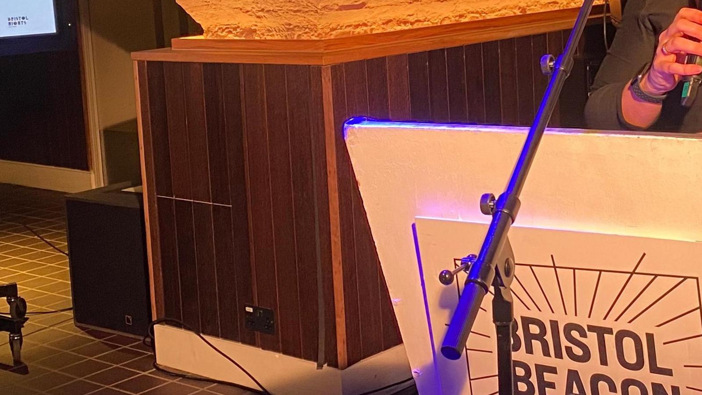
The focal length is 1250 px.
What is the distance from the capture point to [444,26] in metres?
4.49

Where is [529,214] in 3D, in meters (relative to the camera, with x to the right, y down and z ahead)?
(0.19, 0.02, 1.32)

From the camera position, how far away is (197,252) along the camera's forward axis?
14.3 ft

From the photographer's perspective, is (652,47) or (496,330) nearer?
(496,330)

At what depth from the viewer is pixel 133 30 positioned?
7.47m

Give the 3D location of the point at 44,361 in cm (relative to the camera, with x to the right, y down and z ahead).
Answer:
(-113, 60, 465)

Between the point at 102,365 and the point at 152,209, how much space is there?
0.61 metres

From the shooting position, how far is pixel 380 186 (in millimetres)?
1436

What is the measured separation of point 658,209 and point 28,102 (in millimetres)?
7257

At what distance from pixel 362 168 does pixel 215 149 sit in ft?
9.23

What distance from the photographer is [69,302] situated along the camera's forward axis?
5.45 metres

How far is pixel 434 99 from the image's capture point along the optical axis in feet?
13.9

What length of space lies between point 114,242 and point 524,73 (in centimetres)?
168

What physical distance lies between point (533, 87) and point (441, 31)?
1.69 ft

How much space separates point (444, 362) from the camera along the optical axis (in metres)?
1.49

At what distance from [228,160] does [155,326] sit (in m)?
0.73

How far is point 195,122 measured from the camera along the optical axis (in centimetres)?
427

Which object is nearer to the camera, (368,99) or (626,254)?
(626,254)

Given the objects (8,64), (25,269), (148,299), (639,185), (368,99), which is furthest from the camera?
(8,64)

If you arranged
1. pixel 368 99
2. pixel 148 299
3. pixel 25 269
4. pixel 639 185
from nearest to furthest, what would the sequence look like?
pixel 639 185 → pixel 368 99 → pixel 148 299 → pixel 25 269

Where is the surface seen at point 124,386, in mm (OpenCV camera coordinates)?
(-779, 651, 4348)

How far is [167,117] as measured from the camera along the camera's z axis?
436 cm

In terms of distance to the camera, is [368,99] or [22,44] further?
[22,44]
